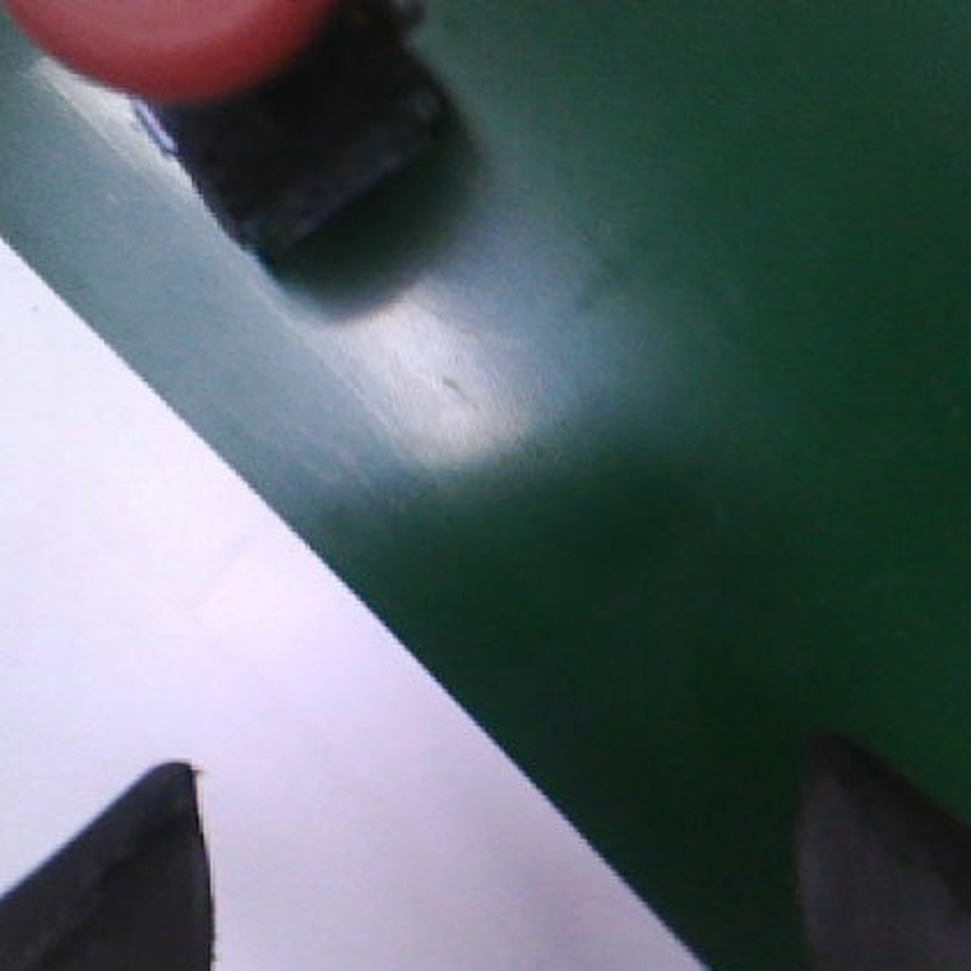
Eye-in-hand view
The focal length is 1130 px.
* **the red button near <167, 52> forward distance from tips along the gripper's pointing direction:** 4cm.
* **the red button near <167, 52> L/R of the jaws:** Left.
